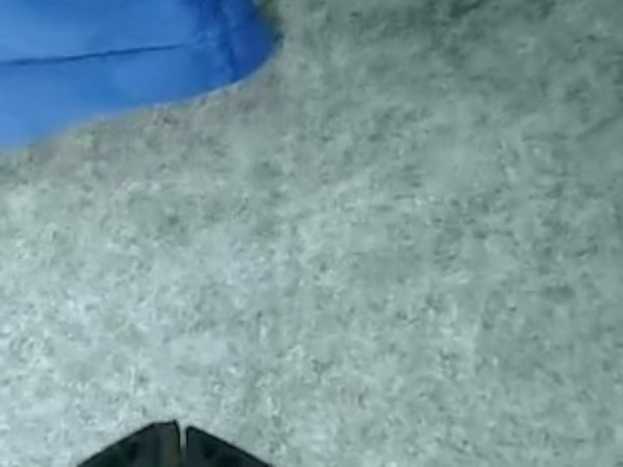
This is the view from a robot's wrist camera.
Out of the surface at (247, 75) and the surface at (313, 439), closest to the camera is the surface at (247, 75).
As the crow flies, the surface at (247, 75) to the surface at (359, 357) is 0.075 m.
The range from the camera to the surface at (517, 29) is 0.209 m.
